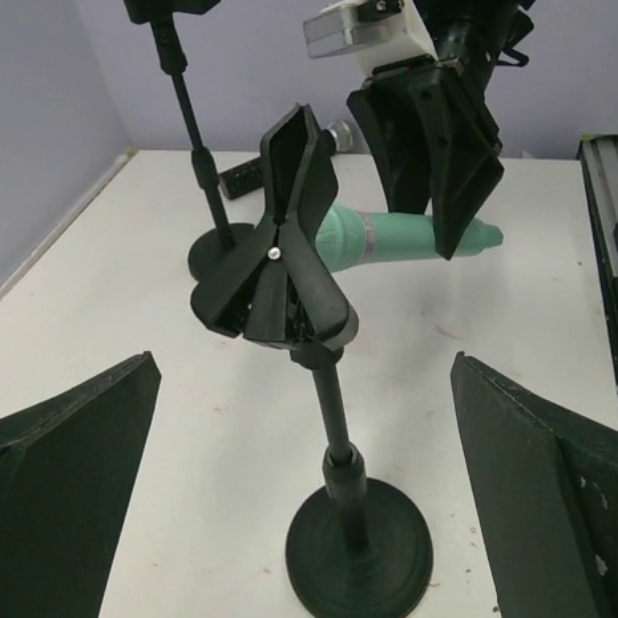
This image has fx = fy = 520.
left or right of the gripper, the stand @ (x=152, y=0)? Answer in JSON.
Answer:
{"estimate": "left"}
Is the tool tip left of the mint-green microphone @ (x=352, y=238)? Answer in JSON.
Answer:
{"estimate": true}
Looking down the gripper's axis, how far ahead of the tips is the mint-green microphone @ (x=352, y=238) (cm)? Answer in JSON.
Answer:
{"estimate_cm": 15.4}
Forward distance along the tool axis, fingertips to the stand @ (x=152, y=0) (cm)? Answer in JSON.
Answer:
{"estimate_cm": 39.3}
